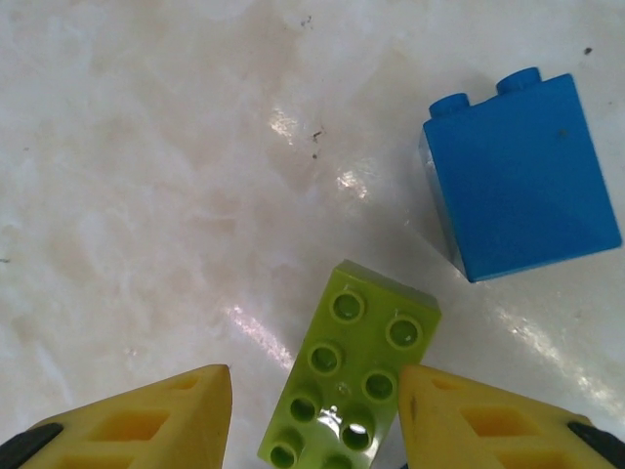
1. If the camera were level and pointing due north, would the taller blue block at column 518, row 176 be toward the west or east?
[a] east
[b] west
[a]
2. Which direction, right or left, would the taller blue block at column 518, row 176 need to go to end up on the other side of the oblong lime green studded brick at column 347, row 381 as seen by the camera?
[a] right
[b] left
[b]
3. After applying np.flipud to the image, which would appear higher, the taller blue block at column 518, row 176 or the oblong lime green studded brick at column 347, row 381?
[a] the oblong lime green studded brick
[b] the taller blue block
[a]
